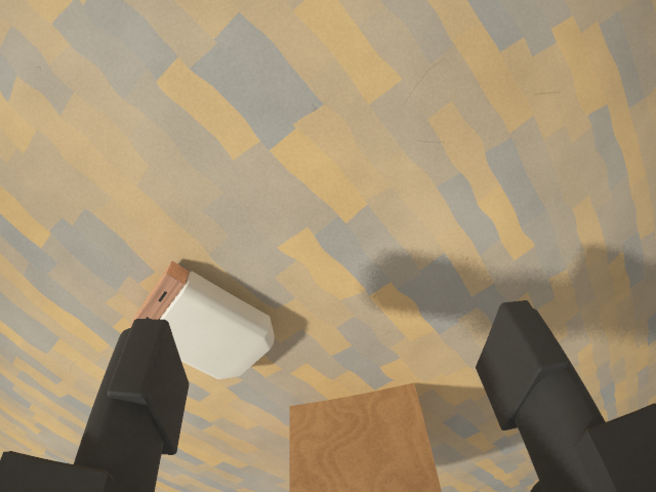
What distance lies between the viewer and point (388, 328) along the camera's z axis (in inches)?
5.90

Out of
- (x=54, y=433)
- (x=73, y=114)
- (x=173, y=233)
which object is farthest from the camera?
(x=54, y=433)

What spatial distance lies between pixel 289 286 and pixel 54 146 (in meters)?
0.09

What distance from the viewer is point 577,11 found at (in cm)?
8.9

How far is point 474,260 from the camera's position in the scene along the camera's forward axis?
0.444ft

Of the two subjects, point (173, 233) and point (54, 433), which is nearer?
point (173, 233)

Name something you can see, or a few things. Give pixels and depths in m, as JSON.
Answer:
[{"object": "block", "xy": [362, 444], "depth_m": 0.150}, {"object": "plug", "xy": [208, 323], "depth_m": 0.127}]

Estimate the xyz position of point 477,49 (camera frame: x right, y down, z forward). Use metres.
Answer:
(0.043, -0.055, 0.096)

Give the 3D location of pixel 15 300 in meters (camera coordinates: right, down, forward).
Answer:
(-0.134, 0.024, 0.131)

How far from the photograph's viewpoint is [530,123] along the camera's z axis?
10.9 centimetres

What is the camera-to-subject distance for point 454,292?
0.14 metres

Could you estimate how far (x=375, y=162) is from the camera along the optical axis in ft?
0.37

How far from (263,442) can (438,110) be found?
0.18 meters

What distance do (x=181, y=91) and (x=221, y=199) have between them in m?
0.04

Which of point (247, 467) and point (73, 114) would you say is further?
point (247, 467)

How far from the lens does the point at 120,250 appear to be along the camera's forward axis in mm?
122

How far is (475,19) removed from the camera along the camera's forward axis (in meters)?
0.09

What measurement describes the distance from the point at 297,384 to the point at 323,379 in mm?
12
